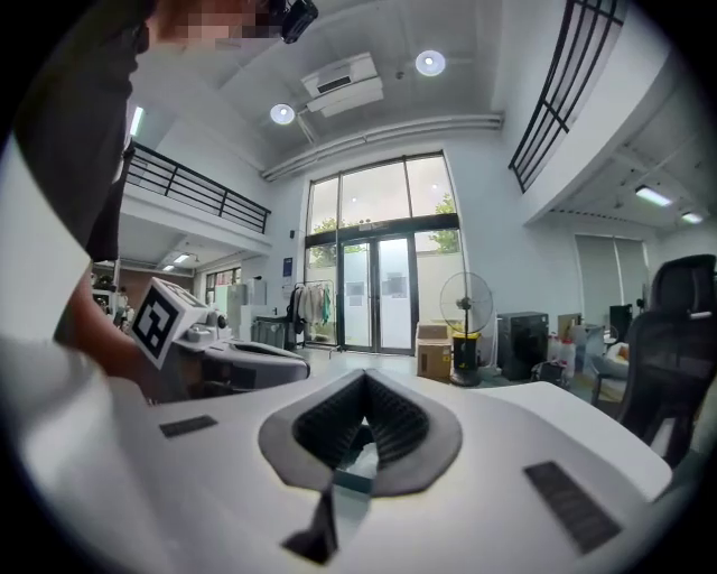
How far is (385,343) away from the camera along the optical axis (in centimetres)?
342.8

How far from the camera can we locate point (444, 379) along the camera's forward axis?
209.9cm

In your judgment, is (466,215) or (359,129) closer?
(466,215)

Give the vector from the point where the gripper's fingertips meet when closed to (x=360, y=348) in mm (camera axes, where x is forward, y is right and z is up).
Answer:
(3482, -107, -1365)

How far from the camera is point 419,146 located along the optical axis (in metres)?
3.308

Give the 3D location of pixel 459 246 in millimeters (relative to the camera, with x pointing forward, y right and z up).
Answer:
(3093, 1899, 763)

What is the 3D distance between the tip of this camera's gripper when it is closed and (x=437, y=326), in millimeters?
2866

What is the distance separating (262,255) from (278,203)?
1.581 m

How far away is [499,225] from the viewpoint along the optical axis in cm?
261.8

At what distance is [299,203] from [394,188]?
249.8 cm

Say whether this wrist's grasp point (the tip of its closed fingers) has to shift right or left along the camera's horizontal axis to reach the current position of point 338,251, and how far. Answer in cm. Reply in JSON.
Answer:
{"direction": "left", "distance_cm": 61.4}

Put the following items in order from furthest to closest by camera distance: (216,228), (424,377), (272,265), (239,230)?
(272,265) > (239,230) > (216,228) > (424,377)

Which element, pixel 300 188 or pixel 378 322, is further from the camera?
pixel 300 188

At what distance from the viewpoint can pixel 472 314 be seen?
2118 mm

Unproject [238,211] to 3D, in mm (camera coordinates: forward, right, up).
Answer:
(3367, -3114, 1780)

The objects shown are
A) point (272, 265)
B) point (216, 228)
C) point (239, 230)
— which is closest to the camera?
point (216, 228)

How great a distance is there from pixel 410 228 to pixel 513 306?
8.225ft

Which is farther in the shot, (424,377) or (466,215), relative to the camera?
(466,215)

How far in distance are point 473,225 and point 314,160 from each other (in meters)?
4.149

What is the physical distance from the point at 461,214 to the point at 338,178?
3.278m

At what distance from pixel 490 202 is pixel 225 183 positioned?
5863 millimetres

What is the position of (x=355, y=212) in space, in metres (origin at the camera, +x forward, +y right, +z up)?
(3.924, -0.235, 1.747)

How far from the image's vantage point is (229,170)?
9.907ft

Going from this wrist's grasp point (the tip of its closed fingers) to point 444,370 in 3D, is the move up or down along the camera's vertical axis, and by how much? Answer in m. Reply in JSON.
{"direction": "down", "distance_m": 1.213}

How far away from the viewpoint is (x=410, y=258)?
3395 millimetres

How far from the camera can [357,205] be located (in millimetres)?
3924

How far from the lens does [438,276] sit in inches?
125.52
